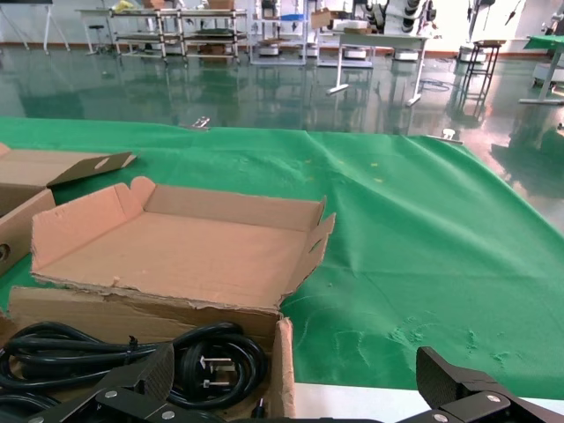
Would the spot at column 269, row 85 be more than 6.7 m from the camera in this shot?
no

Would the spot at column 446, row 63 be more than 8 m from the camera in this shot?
no

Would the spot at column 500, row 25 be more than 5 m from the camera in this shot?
no

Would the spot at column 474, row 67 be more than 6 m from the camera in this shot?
no

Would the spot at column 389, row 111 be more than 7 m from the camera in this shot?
no

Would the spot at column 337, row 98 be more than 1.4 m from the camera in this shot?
yes

